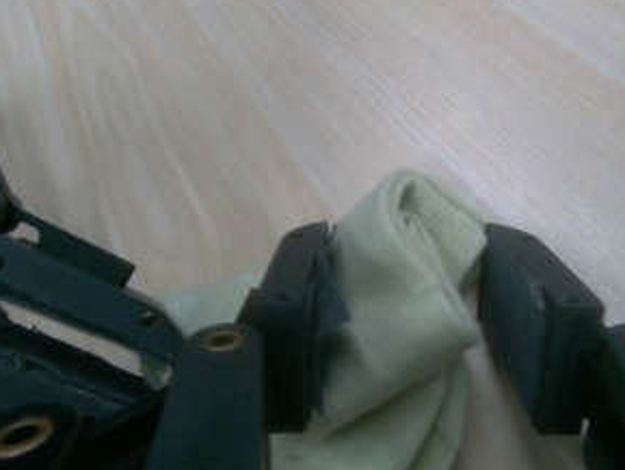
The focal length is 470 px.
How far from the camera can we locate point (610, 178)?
0.11 metres

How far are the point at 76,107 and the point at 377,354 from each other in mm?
178

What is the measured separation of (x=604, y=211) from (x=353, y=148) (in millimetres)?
71

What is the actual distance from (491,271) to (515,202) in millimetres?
38

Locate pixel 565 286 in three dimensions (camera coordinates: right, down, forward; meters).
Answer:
(0.038, 0.008, 0.067)

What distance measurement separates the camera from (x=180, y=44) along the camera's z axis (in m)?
0.19

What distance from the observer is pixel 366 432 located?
83 millimetres

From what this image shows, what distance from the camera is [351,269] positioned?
0.281 feet

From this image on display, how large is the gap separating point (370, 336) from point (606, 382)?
35mm

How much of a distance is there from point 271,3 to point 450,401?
0.16 metres

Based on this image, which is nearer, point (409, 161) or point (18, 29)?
point (409, 161)

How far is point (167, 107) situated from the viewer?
0.18 metres

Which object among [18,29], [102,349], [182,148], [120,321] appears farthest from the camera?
[18,29]

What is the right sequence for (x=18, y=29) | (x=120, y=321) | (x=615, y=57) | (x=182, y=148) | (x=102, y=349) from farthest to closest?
(x=18, y=29)
(x=182, y=148)
(x=102, y=349)
(x=615, y=57)
(x=120, y=321)

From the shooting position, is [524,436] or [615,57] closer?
[524,436]

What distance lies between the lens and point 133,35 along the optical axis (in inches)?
8.13

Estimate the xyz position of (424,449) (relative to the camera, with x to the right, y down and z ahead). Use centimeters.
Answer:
(2.1, 3.9, 8.5)

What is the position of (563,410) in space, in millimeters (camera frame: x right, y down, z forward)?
(37, 26, 66)

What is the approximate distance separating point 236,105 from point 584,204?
116mm

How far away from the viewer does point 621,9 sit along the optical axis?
0.12 m

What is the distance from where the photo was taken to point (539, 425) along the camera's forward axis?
6.7 cm

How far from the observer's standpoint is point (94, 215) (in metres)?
0.17

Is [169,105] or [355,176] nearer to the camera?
[355,176]
